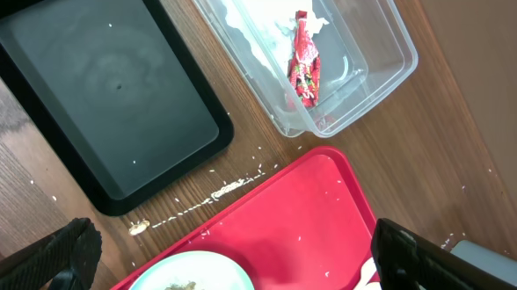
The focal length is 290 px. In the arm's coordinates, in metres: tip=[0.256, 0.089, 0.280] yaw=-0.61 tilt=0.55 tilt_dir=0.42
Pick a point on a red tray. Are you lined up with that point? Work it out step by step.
Red tray: pixel (293, 231)
Going straight down, the gripper lands at: (167, 158)
Error right in the image ≈ 0.186 m
Error up in the image ≈ -0.114 m
Image right, in the arm's axes = (cos(yaw), sin(yaw)) = (cos(-0.61), sin(-0.61)) = (0.820, -0.573)
Image up, in the arm's axes = (-sin(yaw), cos(yaw)) = (0.573, 0.820)
Move = error right * image right + error up * image up = 0.186 * (0.820, -0.573) + (-0.114) * (0.573, 0.820) = (0.087, -0.200) m
Target = tip + move = (0.256, 0.089) + (0.087, -0.200) = (0.343, -0.111) m
Length of the move = sqrt(0.087^2 + (-0.200)^2) = 0.218 m
Lined up (within 0.02 m)? 0.218 >= 0.02, so no
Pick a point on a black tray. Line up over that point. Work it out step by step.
Black tray: pixel (104, 78)
Going straight down, the gripper lands at: (167, 158)
Error right in the image ≈ -0.078 m
Error up in the image ≈ 0.100 m
Image right, in the arm's axes = (cos(yaw), sin(yaw)) = (cos(-0.61), sin(-0.61)) = (0.820, -0.573)
Image up, in the arm's axes = (-sin(yaw), cos(yaw)) = (0.573, 0.820)
Move = error right * image right + error up * image up = -0.078 * (0.820, -0.573) + 0.100 * (0.573, 0.820) = (-0.007, 0.127) m
Target = tip + move = (0.256, 0.089) + (-0.007, 0.127) = (0.249, 0.216) m
Length of the move = sqrt((-0.007)^2 + 0.127^2) = 0.127 m
Lined up before the move (within 0.02 m)? 0.127 >= 0.02, so no
